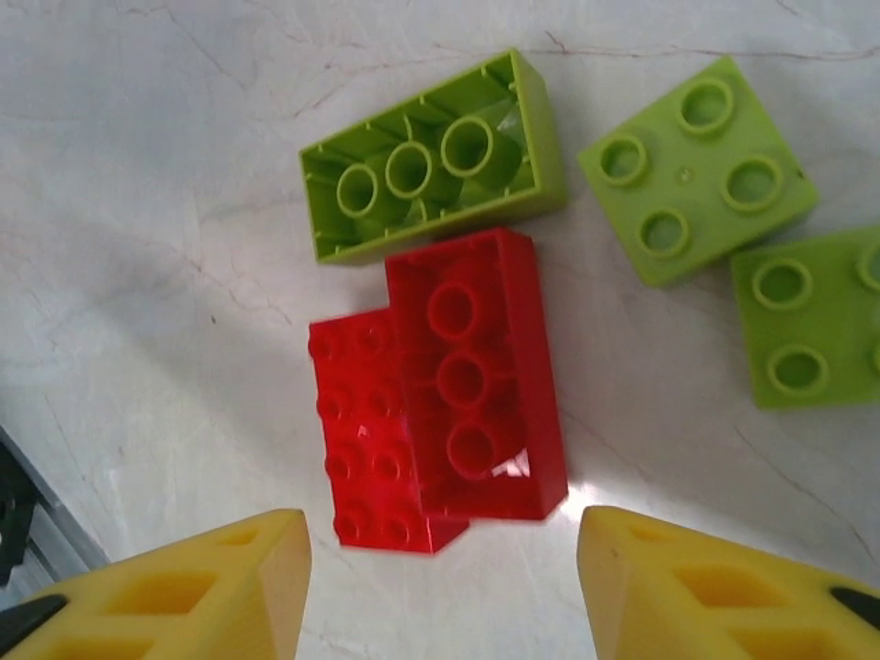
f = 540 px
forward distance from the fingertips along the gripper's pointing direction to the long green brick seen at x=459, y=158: 6 centimetres
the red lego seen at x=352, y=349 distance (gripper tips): 6 centimetres
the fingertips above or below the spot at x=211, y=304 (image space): below
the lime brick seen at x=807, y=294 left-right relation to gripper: right
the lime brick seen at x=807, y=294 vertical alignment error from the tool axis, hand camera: 4 centimetres up
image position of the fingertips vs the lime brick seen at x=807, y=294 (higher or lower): lower
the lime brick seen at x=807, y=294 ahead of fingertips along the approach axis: 2 centimetres
